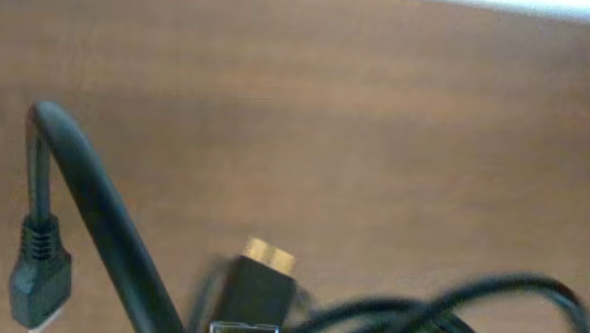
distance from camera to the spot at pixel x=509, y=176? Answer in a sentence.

The camera sees the spot at pixel x=509, y=176 at a depth of 483mm.

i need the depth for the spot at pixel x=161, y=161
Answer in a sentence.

Along the camera's viewing axis, the spot at pixel x=161, y=161 is 391mm out.

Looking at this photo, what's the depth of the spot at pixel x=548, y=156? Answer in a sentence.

The spot at pixel x=548, y=156 is at a depth of 504mm.

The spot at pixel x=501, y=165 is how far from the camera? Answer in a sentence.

From where the picture was taken, the spot at pixel x=501, y=165 is about 484mm away.

